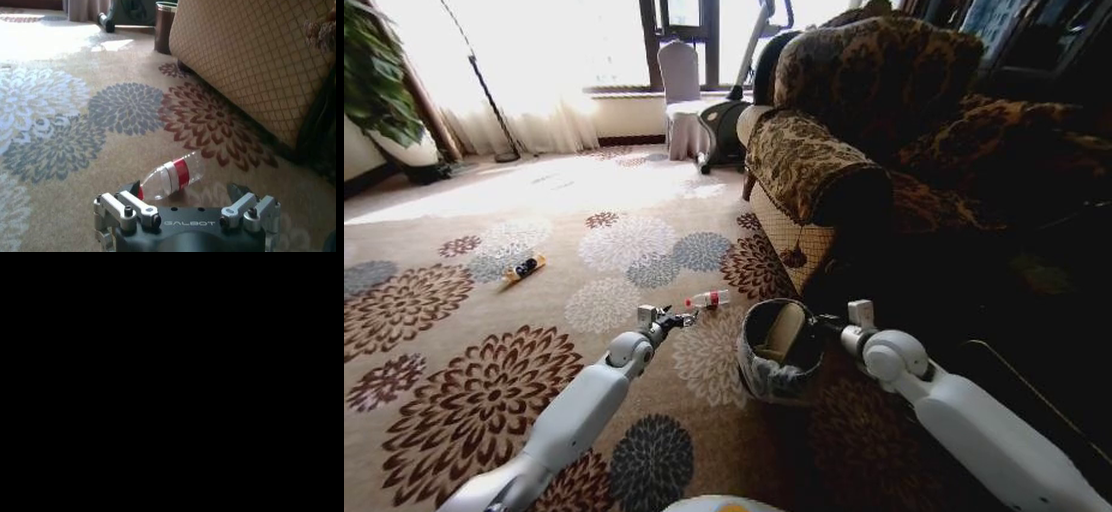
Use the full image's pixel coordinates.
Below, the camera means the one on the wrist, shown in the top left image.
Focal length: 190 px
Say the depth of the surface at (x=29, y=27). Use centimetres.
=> 153.8
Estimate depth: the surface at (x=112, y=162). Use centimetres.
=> 56.4
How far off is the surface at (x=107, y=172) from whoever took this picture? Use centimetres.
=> 53.4
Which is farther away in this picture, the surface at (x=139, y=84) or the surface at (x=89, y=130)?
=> surface at (x=139, y=84)
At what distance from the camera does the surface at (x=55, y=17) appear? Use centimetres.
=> 189.4
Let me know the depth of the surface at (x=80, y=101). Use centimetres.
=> 79.6
